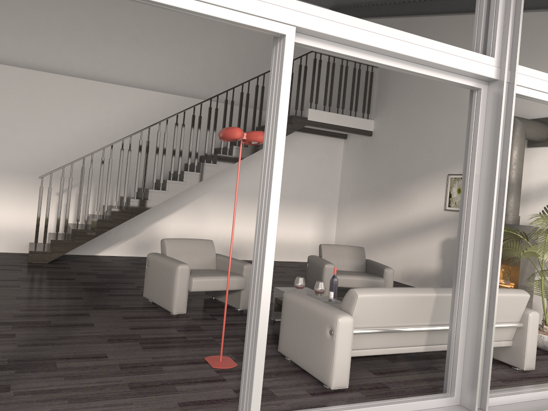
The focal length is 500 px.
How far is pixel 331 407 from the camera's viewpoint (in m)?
3.04

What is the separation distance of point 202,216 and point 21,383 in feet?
21.1

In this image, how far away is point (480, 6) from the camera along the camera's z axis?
3.43 meters

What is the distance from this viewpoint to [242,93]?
8.66 metres

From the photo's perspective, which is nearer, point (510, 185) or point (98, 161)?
point (510, 185)

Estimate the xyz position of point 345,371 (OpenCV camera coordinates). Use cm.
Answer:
(49, 114, 348)

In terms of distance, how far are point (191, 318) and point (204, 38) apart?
7050 millimetres

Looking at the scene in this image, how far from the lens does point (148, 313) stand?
5.11m

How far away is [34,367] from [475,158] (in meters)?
3.31

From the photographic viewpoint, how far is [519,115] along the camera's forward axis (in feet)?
22.8

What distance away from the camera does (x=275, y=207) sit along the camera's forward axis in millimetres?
2646

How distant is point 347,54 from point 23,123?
689 centimetres

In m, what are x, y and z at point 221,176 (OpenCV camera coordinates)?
(-1.01, -0.56, 9.63)

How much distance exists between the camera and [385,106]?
961cm

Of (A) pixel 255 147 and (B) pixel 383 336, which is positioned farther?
(A) pixel 255 147

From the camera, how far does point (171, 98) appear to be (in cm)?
911

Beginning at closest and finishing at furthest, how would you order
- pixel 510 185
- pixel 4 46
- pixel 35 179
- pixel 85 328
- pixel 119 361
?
pixel 119 361
pixel 85 328
pixel 510 185
pixel 35 179
pixel 4 46

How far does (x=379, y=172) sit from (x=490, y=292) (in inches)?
252

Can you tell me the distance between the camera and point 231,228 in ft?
32.1

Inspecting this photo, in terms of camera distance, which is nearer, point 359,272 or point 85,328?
point 85,328

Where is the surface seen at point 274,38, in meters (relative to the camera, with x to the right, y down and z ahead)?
(0.00, -0.92, 2.73)

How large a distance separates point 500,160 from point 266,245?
1.80 metres

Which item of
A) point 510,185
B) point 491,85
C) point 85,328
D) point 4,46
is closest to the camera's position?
point 491,85
